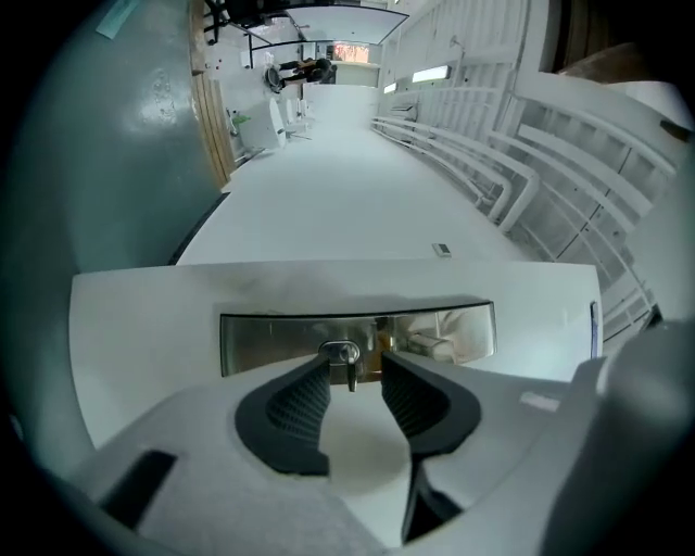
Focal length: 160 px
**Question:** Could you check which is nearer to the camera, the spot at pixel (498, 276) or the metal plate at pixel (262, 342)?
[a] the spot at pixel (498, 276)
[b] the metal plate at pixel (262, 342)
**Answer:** [b]

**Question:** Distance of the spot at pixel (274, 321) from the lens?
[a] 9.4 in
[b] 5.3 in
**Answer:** [b]

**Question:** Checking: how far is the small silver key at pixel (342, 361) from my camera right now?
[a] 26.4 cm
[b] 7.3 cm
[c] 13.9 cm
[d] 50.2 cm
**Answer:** [c]

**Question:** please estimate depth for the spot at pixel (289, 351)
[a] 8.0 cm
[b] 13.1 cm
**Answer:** [b]

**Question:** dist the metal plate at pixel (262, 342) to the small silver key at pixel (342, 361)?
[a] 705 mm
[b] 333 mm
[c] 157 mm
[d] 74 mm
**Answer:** [d]

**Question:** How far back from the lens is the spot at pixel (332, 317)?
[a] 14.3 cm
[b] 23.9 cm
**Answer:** [a]

